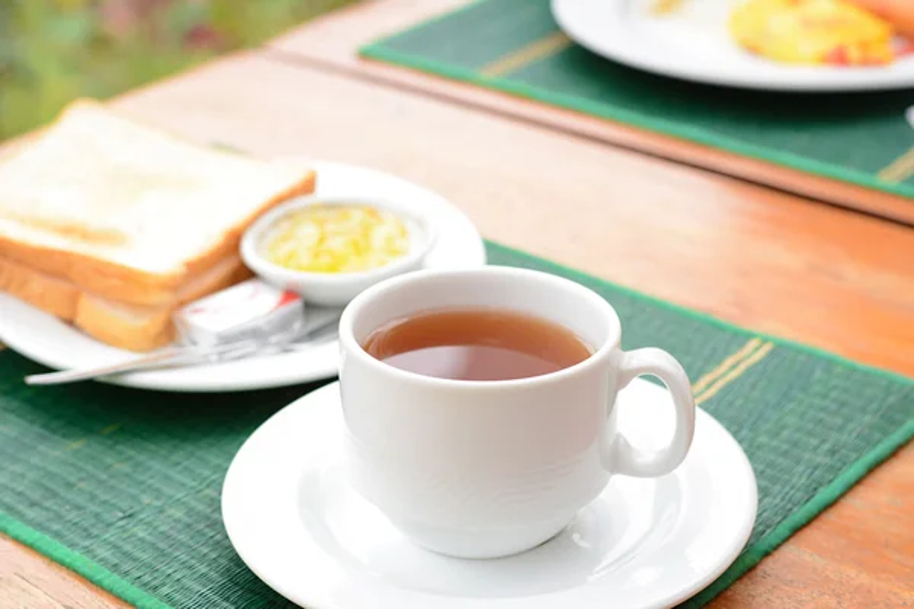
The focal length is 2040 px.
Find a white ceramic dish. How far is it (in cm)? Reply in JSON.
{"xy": [335, 280], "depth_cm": 76.8}
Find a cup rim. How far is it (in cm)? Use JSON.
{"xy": [474, 384], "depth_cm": 58.7}
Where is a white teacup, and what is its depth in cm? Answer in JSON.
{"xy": [495, 425], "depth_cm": 59.2}
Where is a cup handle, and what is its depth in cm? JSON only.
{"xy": [683, 413], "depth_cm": 61.9}
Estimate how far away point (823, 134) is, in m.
0.972
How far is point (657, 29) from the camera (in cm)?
110.5
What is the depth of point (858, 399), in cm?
74.2
